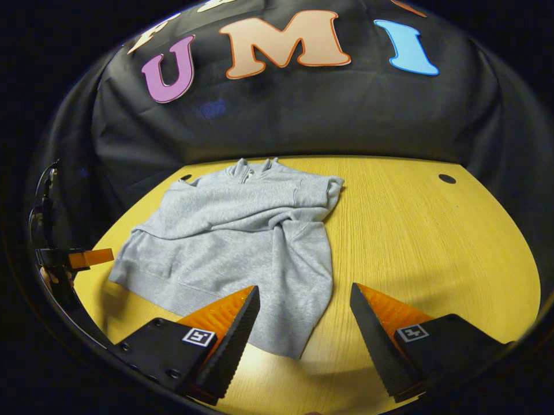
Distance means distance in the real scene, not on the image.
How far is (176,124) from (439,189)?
0.899 meters

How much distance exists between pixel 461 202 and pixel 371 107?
1.300ft

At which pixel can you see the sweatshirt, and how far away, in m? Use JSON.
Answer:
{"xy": [239, 242], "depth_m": 0.302}

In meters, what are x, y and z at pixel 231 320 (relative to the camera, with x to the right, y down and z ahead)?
(-0.031, 0.077, 0.090)

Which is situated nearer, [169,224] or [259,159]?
[169,224]

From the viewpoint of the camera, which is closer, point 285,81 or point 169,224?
point 169,224

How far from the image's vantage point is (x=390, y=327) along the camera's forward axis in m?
0.065

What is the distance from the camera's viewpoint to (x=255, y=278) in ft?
0.776

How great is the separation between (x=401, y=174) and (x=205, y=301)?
0.551m

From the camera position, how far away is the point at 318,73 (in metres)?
0.399

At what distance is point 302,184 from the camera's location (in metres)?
0.384

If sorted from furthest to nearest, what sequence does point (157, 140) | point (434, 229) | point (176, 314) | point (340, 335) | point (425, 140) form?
point (157, 140) → point (425, 140) → point (434, 229) → point (176, 314) → point (340, 335)

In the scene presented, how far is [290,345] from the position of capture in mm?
145

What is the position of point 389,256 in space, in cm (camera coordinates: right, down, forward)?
(16.5, 8.3, 22.9)

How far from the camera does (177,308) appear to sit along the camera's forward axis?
0.632ft

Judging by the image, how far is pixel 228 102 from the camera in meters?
0.512

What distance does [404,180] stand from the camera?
39.5 cm

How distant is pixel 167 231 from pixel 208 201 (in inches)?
4.64
